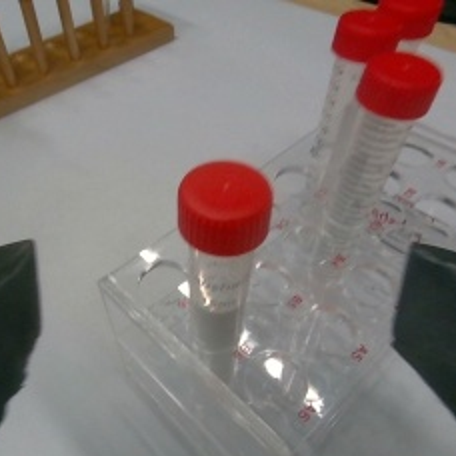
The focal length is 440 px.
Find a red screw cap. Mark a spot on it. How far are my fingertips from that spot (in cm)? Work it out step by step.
Where the fingertips would meet: pixel (207, 265), depth: about 11.2 cm
Red screw cap: pixel (367, 37), depth: about 13.9 cm
Forward = object depth - fingertip depth = 13.9 - 11.2 = 2.7 cm
Right of the fingertips: about 5.4 cm
Down from the fingertips: about -7.2 cm
Straight-line distance = sqrt(forward^2 + right^2 + down^2) = sqrt(2.7^2 + 5.4^2 + (-7.2)^2) = 9.4 cm
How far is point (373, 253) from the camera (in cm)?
15.2
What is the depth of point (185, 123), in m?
0.329
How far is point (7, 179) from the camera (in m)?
0.297
